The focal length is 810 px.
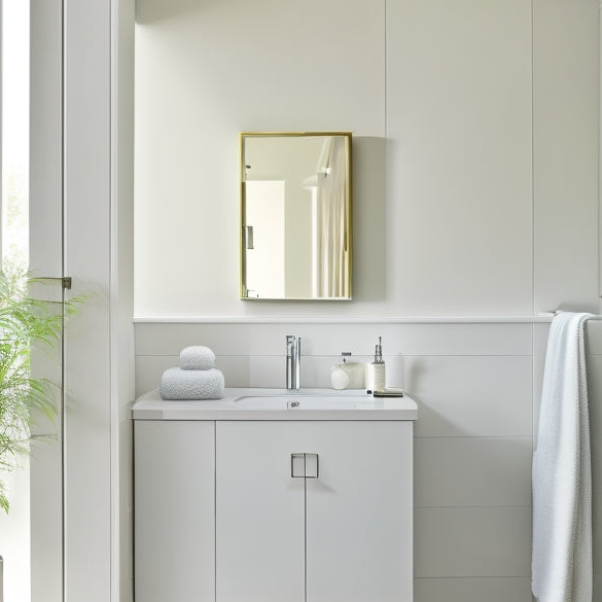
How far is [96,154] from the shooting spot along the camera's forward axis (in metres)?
2.52

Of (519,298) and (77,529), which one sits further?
(519,298)

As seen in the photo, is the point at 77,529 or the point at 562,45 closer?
the point at 77,529

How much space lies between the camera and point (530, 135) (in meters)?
2.91

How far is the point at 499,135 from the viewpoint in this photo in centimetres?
292

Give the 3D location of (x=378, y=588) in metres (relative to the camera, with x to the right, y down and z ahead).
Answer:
(0.24, 0.89, 2.48)

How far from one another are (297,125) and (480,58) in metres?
0.68

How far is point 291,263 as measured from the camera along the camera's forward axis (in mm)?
2884

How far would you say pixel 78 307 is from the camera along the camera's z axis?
2.51 meters

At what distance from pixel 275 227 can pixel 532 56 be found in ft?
3.58

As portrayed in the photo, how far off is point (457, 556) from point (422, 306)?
2.89ft

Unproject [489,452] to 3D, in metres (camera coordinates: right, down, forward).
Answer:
(0.66, 0.53, 2.82)

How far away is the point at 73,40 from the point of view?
2.52 meters

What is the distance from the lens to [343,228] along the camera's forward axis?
9.49 ft

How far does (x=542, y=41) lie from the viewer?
2.93 m

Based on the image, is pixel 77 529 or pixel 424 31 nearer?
pixel 77 529

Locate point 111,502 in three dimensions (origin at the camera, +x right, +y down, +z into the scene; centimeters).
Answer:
(-58, 62, 246)

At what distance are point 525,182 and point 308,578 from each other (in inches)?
61.2

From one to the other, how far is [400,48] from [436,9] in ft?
0.61

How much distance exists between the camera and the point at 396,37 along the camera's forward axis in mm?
2929

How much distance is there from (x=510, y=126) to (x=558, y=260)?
1.66ft
